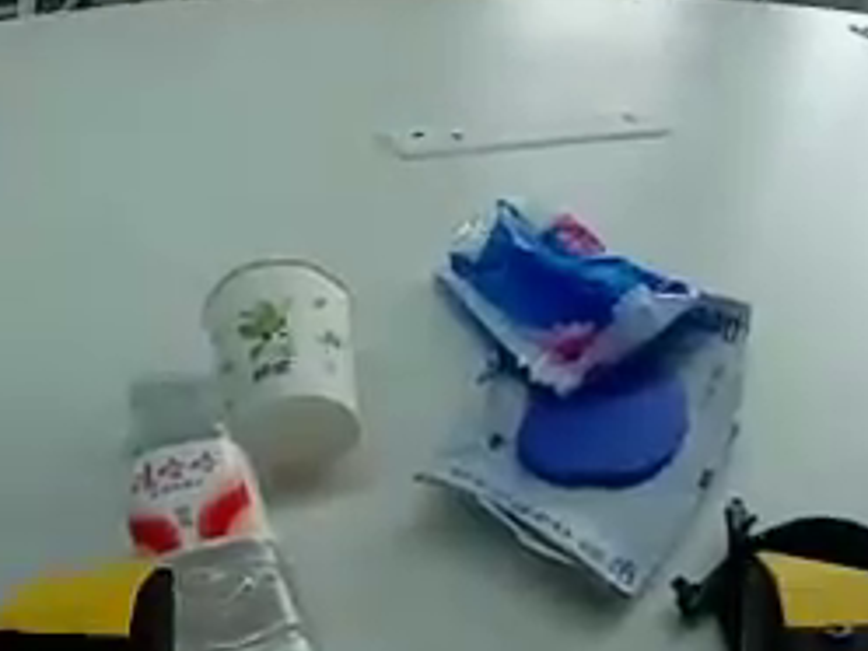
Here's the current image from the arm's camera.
(1) What width must the gripper clear to close on the paper cup?
Solution: 57 mm.
(2) What would a ruler say the paper cup is, lengthwise?
Solution: 97 mm.
(3) How far does the camera sit from the paper cup?
Solution: 312 mm.
(4) please estimate depth for the blue disc
Solution: 339 mm.
